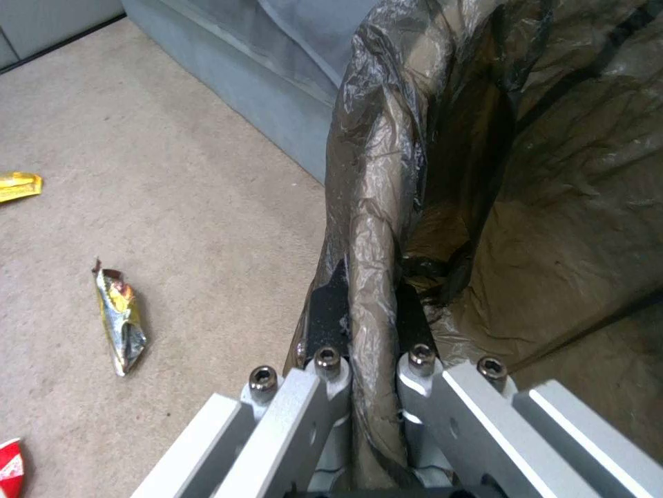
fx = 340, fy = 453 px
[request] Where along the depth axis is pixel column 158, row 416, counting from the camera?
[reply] The depth is 51.0 cm.
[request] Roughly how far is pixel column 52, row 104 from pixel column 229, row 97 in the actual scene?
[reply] Just about 56.7 cm.
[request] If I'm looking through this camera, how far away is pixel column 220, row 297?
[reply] 61.5 cm, roughly.
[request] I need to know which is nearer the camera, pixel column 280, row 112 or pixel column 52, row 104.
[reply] It's pixel column 280, row 112.
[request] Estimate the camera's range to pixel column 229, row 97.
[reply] 89.7 cm.
